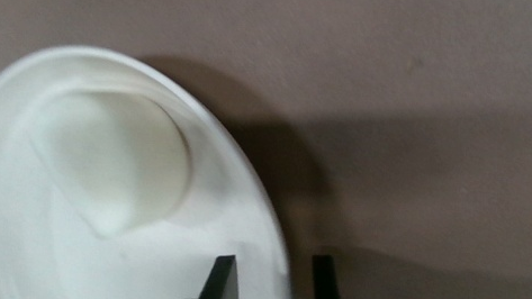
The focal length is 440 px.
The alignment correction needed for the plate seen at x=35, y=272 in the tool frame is 130 millimetres left and 28 millimetres down.
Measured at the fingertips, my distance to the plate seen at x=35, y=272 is 148 millimetres.
